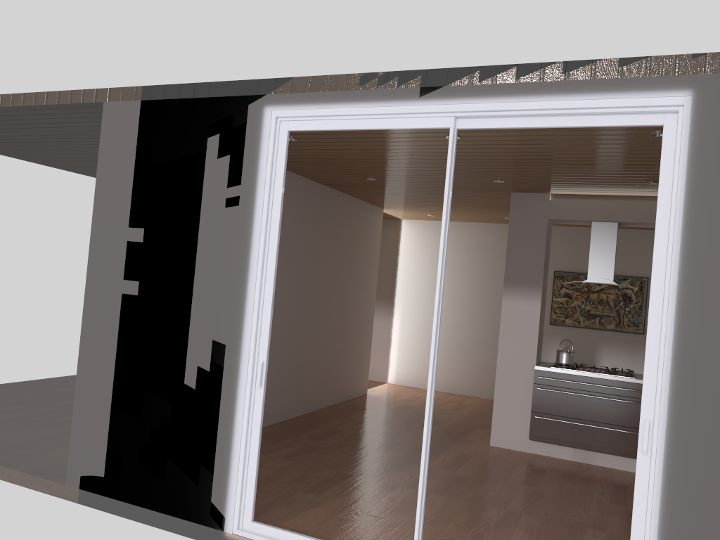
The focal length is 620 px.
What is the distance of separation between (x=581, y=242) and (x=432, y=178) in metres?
3.84

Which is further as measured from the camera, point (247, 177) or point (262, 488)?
point (262, 488)

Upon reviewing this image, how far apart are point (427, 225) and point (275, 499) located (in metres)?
6.36

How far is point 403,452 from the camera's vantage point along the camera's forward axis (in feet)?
19.7

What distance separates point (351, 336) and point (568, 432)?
317cm

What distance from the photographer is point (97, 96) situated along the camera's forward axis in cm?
444

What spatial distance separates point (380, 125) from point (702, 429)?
2.25m

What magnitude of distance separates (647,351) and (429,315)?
23.1ft

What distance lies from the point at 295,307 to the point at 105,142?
3070 mm

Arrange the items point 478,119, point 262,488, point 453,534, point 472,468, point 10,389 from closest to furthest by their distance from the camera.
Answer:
1. point 478,119
2. point 453,534
3. point 262,488
4. point 472,468
5. point 10,389

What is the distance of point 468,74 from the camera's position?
3.35m

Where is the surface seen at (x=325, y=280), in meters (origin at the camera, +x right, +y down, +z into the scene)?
(-0.41, 0.12, 7.57)

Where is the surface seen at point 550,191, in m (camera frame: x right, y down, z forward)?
(1.96, -0.80, 6.40)

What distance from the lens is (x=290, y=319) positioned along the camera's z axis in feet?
22.5

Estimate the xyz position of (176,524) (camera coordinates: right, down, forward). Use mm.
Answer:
(-1161, 1616, 3953)

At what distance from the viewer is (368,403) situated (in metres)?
8.29

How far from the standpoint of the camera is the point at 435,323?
338 centimetres

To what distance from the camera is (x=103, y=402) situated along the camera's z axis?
14.0 feet

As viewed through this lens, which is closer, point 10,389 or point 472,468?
point 472,468

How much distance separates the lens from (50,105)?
184 inches

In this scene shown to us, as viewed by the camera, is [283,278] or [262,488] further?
[283,278]

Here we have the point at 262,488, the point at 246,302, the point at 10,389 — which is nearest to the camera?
the point at 246,302

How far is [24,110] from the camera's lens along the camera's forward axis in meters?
4.87
